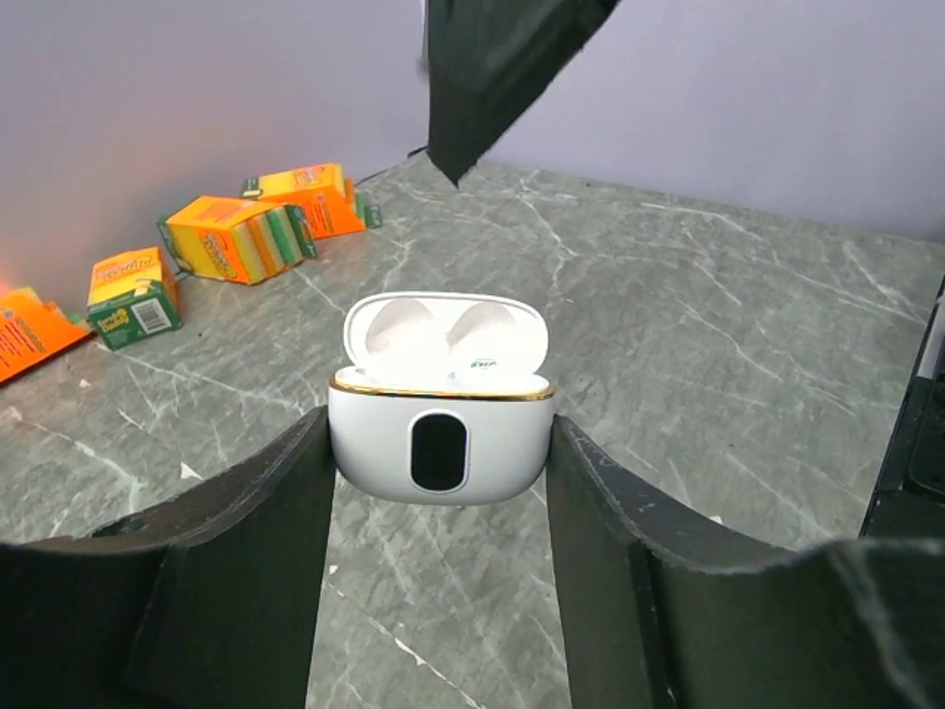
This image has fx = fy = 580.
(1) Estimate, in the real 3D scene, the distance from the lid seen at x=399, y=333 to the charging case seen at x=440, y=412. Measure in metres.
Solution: Around 0.022 metres.
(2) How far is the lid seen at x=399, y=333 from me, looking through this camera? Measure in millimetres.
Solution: Around 136 millimetres.
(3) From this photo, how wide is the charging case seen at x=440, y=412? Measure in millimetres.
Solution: Around 51 millimetres.
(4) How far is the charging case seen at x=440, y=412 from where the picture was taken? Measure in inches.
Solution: Around 5.0 inches.
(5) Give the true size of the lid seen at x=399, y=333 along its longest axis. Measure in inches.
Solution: Around 1.9 inches.
